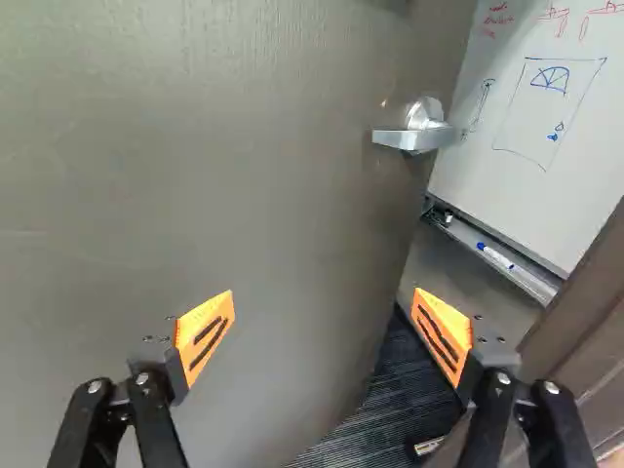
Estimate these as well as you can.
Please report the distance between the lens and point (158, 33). 170 millimeters
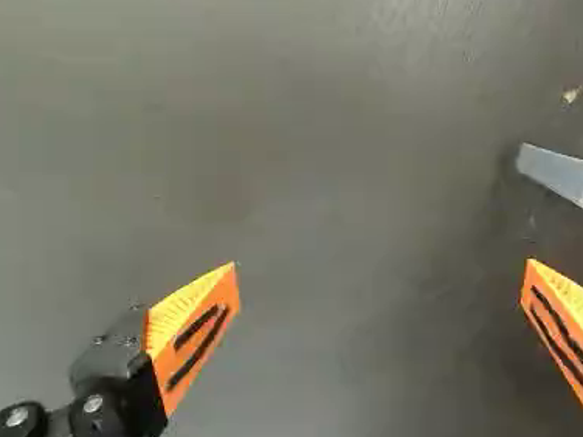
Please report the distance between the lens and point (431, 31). 169 millimeters
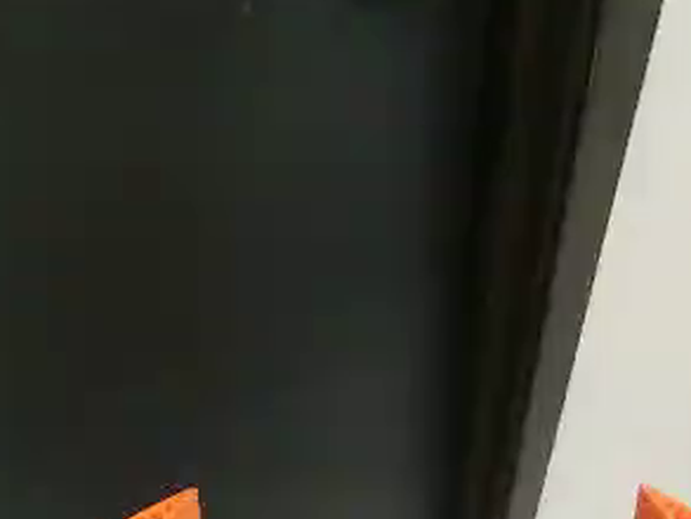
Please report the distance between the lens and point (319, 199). 387 millimeters
